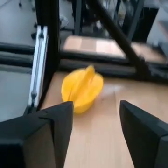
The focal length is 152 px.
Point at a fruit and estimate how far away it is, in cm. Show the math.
Location: (81, 88)
Edge pixels: (69, 73), (94, 100)
Size in pixels = √((94 − 69)² + (100 − 73)²) = 37 px
Real size ≈ 7.1 cm
Depth = focal length × real size / size in pixels = 152 × 7.1 / 37 = 29.2 cm
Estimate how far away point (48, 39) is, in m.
0.315
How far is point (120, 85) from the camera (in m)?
0.350
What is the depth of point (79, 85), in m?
0.264
